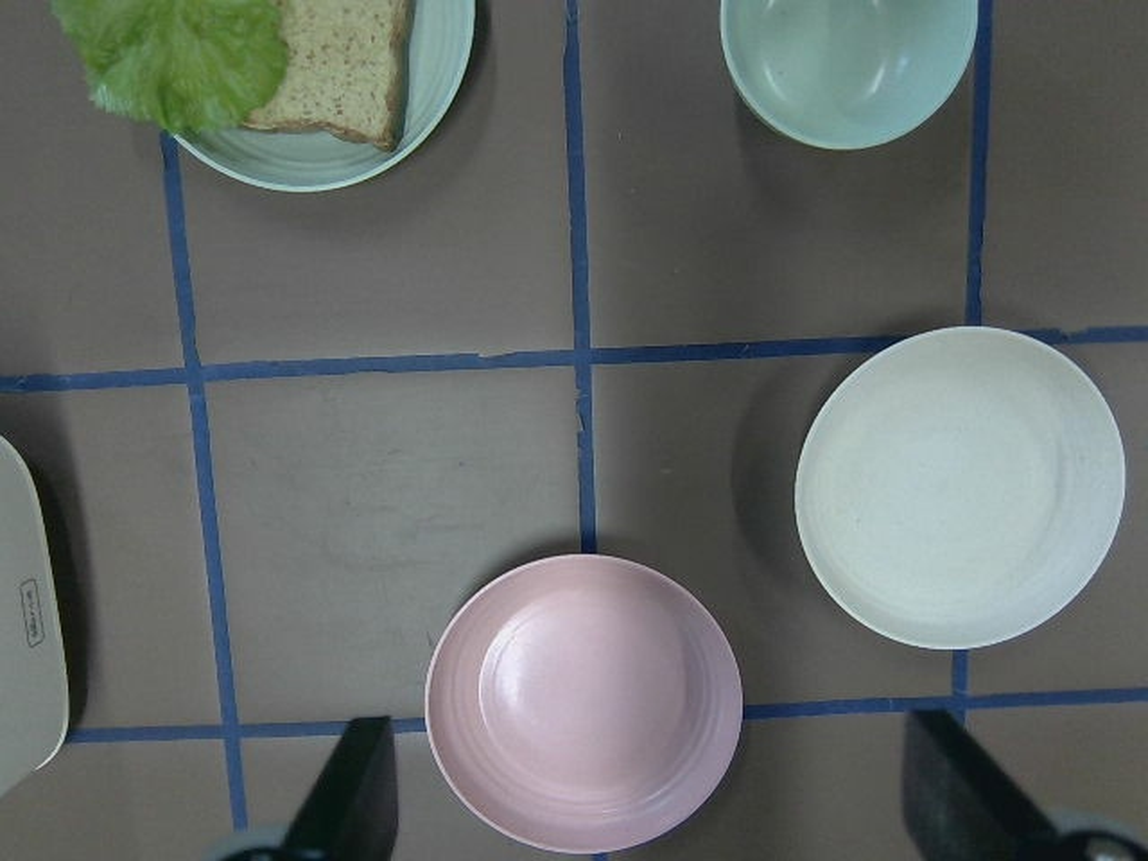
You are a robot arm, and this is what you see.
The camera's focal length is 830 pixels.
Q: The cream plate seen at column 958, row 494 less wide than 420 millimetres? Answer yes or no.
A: Yes.
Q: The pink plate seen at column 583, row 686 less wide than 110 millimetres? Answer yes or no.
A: No.
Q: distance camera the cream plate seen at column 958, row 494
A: About 524 millimetres.
